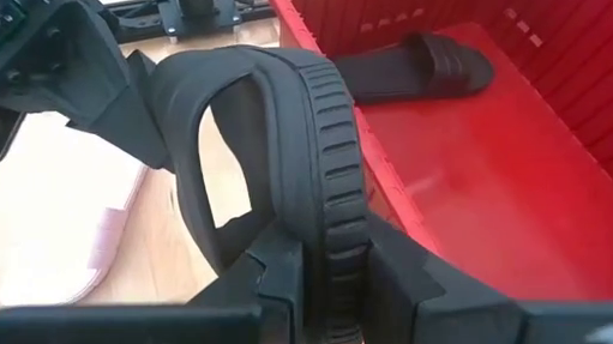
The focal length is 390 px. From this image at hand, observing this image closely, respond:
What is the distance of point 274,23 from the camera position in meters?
0.69

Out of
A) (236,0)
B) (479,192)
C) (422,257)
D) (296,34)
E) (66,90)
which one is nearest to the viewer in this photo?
(422,257)

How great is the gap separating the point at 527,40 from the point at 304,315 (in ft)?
2.29

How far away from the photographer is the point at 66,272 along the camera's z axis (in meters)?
0.43

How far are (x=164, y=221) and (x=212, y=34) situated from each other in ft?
1.11

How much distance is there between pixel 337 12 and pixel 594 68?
1.234 feet

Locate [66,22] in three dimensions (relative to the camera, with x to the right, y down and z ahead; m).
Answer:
(-0.113, -0.070, 0.176)

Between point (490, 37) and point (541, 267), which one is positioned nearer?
point (541, 267)

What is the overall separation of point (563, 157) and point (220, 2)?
0.61 metres

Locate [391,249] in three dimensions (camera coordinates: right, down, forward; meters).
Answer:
(0.017, 0.015, 0.078)

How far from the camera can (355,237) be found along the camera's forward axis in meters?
0.09

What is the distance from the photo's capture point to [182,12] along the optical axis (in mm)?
631

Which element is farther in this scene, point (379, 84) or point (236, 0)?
point (236, 0)

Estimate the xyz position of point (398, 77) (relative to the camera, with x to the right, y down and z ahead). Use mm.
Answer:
(141, -145, 594)

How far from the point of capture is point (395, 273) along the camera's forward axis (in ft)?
0.23

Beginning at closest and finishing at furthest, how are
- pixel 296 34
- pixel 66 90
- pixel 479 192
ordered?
pixel 66 90, pixel 296 34, pixel 479 192

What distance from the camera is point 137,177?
49.6cm

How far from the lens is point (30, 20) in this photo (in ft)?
0.55

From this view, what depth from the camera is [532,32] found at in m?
0.62

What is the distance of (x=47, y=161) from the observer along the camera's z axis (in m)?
0.52

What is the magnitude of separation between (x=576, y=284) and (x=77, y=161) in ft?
2.25

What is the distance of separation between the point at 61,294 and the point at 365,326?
1.477 feet

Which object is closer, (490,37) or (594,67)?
(594,67)
